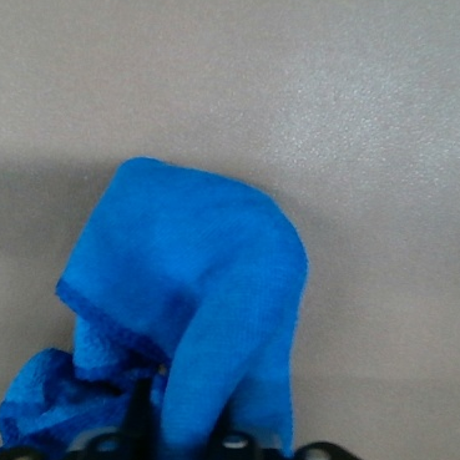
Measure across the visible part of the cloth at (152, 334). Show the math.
Physical size ≈ 7.2 cm
Opposite edges: (57, 290), (289, 399)
Size in the image = sqrt((289 - 57)^2 + (399 - 290)^2) = 256 px
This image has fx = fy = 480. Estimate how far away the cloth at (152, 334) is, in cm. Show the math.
Distance = focal length * physical size / size in the image = 480 * 7.2 / 256 = 13.5 cm
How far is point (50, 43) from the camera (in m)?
0.150
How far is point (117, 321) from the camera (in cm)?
13.4
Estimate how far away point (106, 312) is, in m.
0.134
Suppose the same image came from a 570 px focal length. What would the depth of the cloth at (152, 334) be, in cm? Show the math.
Distance = focal length * physical size / size in the image = 570 * 7.2 / 256 = 16.0 cm
